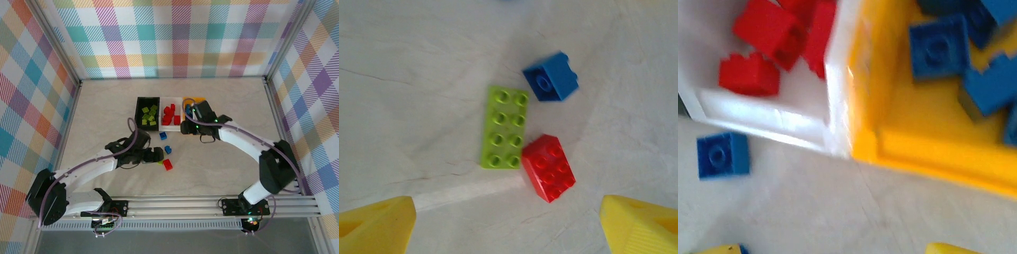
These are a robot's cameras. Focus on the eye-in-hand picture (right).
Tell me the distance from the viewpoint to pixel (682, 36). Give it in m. Roughly 0.181 m.
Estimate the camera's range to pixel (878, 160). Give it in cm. It's about 16.9 cm away.
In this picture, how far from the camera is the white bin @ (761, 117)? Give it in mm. 188 mm.
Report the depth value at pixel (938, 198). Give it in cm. The camera is 19.2 cm from pixel (938, 198).
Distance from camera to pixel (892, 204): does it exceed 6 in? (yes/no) Yes
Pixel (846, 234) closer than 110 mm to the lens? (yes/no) No
